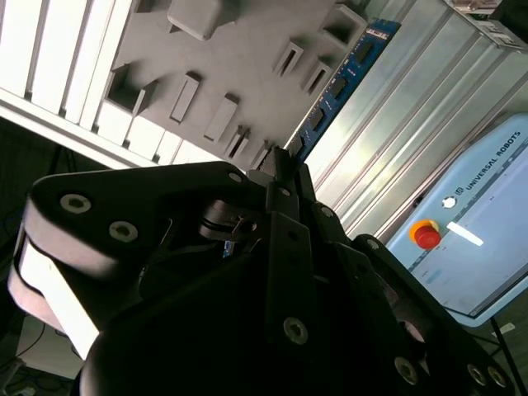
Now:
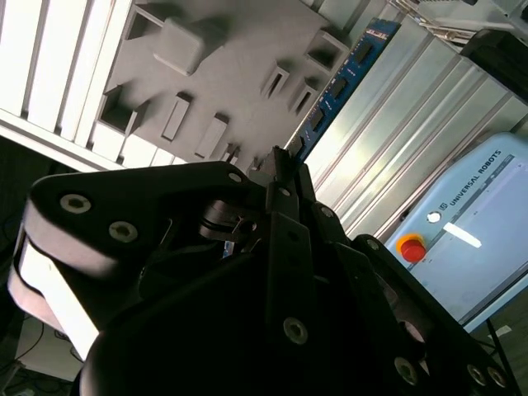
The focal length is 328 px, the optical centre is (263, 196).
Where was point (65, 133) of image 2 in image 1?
[70, 115]
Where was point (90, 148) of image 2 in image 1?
[95, 131]
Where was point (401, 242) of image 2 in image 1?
[415, 229]
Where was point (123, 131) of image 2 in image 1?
[130, 111]
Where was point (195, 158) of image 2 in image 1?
[204, 141]
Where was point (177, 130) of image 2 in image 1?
[186, 111]
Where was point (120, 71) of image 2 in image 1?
[128, 48]
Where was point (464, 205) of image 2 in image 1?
[480, 189]
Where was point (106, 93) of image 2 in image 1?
[113, 70]
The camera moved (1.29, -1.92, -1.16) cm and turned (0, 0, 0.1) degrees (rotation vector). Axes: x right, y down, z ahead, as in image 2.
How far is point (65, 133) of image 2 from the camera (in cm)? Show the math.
Match in image 1: (70, 115)
Lens distortion: small
With the camera's turn undone = (70, 115) rotated by (0, 0, -0.1) degrees = (70, 115)
Parallax in y = 115 - 133 = -18 px
Pixels from centre = 115 - 196 = -81 px
Depth = (focal length × move down - pixels from centre × move ahead) / parallax = (328 × (-1.92) - (-81) × (-1.16)) / (-18) = (-629.76 - 93.96) / (-18) = -723.72 / (-18) = 40.2 cm
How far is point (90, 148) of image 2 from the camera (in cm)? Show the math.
Match in image 1: (95, 131)
Lens distortion: small
With the camera's turn undone = (95, 131) rotated by (0, 0, -0.1) degrees = (95, 131)
Parallax in y = 131 - 148 = -17 px
Pixels from centre = 131 - 196 = -65 px
Depth = (focal length × move down - pixels from centre × move ahead) / parallax = (328 × (-1.92) - (-65) × (-1.16)) / (-17) = (-629.76 - 75.4) / (-17) = -705.16 / (-17) = 41.5 cm
